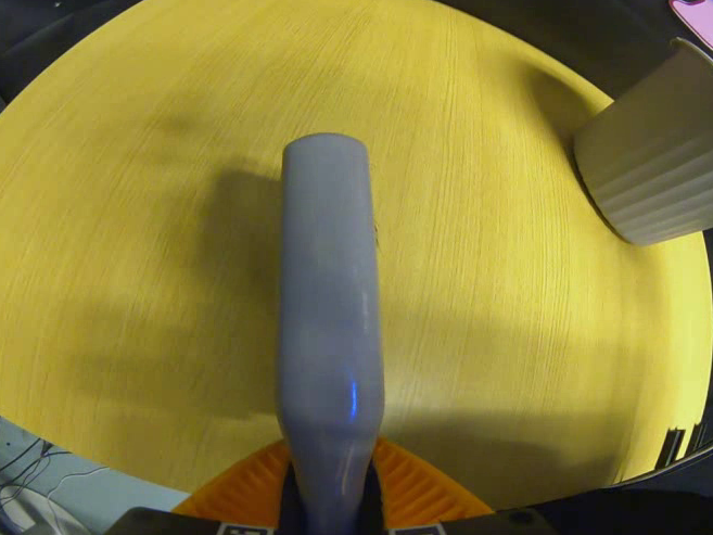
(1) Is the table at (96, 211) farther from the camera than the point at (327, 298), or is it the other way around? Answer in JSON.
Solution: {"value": "table"}
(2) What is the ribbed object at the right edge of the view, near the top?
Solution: A grey cup or pot
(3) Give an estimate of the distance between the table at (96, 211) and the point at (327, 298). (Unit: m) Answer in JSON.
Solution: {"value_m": 0.185}
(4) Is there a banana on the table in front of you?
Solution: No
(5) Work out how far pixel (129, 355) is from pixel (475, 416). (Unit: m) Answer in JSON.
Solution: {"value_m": 0.239}
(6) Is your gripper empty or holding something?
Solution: Holding something
